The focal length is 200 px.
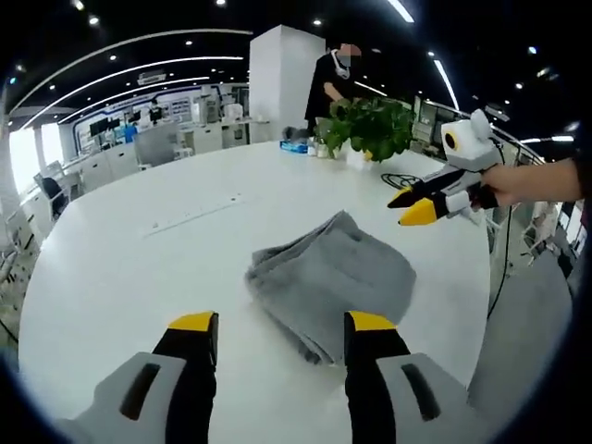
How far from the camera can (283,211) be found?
0.424 meters

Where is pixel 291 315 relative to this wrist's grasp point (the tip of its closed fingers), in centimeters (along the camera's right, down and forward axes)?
(0.5, 4.1, 6.1)

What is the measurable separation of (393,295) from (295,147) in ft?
2.656

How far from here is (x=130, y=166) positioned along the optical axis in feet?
5.470

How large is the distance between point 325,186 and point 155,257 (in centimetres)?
46.3

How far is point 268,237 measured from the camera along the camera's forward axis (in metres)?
0.347

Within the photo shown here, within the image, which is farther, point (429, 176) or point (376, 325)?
point (429, 176)

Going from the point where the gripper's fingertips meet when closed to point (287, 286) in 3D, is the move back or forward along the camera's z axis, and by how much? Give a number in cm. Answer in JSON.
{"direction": "forward", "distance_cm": 9.2}

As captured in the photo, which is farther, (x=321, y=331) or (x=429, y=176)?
(x=429, y=176)

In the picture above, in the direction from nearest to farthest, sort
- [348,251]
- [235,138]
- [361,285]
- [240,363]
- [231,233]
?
1. [240,363]
2. [361,285]
3. [348,251]
4. [231,233]
5. [235,138]

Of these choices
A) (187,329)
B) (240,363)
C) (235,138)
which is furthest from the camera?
(235,138)

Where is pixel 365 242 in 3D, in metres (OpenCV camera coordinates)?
(0.113, 0.025, 0.276)

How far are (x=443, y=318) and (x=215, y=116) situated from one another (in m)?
3.620

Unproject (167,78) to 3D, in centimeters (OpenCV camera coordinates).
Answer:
(-376.3, -455.9, 383.5)

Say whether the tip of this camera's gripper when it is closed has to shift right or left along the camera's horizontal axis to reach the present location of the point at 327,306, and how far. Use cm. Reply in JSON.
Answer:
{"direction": "right", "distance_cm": 4.3}

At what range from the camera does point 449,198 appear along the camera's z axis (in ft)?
0.577

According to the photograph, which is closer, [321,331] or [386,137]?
[321,331]

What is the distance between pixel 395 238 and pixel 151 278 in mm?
451

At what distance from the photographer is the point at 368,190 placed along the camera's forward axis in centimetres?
55.1

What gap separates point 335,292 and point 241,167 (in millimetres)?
588

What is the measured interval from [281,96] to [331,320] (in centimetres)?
332.9

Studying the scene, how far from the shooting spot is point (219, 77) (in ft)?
15.173

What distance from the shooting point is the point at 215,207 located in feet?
1.409

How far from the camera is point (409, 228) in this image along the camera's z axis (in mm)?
389

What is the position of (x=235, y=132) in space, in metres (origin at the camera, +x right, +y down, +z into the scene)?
(-1.213, -2.077, 3.910)

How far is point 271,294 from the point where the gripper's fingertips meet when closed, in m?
0.089

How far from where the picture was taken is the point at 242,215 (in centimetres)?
40.3
